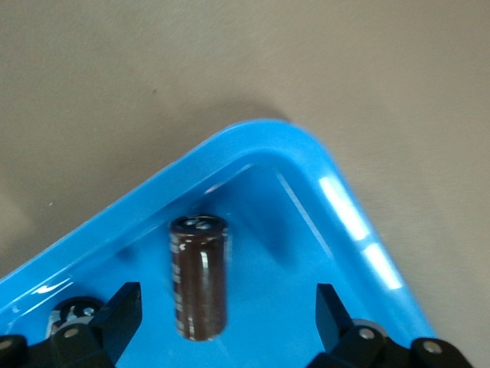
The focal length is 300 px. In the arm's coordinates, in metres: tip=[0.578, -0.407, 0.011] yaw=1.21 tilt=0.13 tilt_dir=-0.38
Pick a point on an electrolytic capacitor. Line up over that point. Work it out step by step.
Electrolytic capacitor: at (199, 276)
Spot straight below the gripper: (228, 299)
Gap right in the image ≈ -0.012 m
Gap up in the image ≈ 0.023 m
Image right, in the arm's axes = (cos(yaw), sin(yaw)) = (cos(1.21), sin(1.21)) = (0.353, 0.936)
Image up, in the arm's axes = (-sin(yaw), cos(yaw)) = (-0.936, 0.353)
Move = gap right × image right + gap up × image up = -0.012 × (0.353, 0.936) + 0.023 × (-0.936, 0.353) = (-0.026, -0.003) m
New position = tip + move = (0.578, -0.407) + (-0.026, -0.003) = (0.552, -0.410) m
Length of the move = √((-0.026)² + (-0.003)²) = 0.026 m
Already lined up (within 0.02 m)? 0.026 ≥ 0.02, so no
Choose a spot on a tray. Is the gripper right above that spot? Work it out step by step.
Tray: at (336, 199)
Spot straight below the gripper: (228, 299)
Gap right in the image ≈ 0.051 m
Gap up in the image ≈ 0.061 m
Image right, in the arm's axes = (cos(yaw), sin(yaw)) = (cos(1.21), sin(1.21)) = (0.353, 0.936)
Image up, in the arm's axes = (-sin(yaw), cos(yaw)) = (-0.936, 0.353)
Move = gap right × image right + gap up × image up = 0.051 × (0.353, 0.936) + 0.061 × (-0.936, 0.353) = (-0.039, 0.069) m
New position = tip + move = (0.578, -0.407) + (-0.039, 0.069) = (0.539, -0.338) m
Length of the move = √((-0.039)² + 0.069²) = 0.079 m
Lined up (within 0.02 m)? 0.079 ≥ 0.02, so no
